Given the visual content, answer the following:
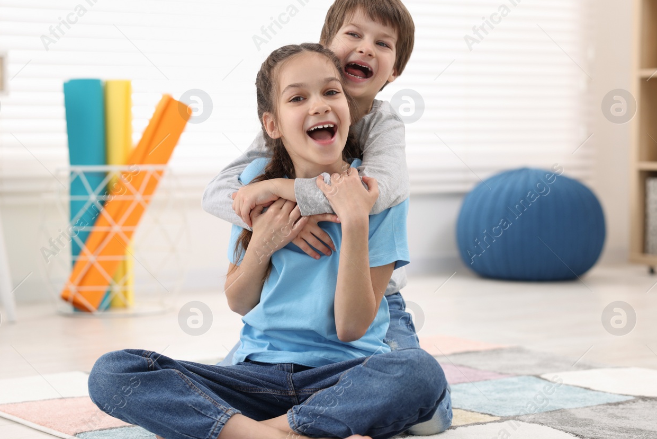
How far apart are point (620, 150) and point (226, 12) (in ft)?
8.68

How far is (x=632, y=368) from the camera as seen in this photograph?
3651mm

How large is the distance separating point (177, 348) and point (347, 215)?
78.1 inches

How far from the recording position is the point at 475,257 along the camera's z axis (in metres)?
6.89

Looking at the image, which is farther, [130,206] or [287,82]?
[130,206]

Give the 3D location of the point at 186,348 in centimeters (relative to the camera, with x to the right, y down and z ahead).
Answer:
(-32, 29, 421)

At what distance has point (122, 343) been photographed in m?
4.29

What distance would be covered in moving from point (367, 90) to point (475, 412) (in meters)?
0.56

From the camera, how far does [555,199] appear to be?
6598 millimetres

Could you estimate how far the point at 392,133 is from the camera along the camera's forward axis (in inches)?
105

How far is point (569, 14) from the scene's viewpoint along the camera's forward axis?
8052mm

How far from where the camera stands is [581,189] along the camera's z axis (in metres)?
6.80

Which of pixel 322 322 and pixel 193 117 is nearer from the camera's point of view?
pixel 322 322

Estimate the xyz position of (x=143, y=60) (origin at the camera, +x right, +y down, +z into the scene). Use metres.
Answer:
(-0.61, -0.52, 6.08)

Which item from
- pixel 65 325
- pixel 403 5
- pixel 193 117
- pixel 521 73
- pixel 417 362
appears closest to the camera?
pixel 417 362

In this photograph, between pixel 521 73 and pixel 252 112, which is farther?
pixel 521 73

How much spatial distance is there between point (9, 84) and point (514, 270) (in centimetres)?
208

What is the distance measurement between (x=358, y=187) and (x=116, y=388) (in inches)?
15.6

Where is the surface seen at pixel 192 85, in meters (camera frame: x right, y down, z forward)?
(-0.46, -0.45, 6.23)

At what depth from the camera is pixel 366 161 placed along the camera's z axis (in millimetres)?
2559

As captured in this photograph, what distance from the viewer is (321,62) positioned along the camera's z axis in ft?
8.05

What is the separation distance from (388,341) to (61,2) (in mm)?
3260

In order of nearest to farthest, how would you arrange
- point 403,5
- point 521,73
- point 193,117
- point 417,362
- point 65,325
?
point 417,362 → point 403,5 → point 65,325 → point 193,117 → point 521,73
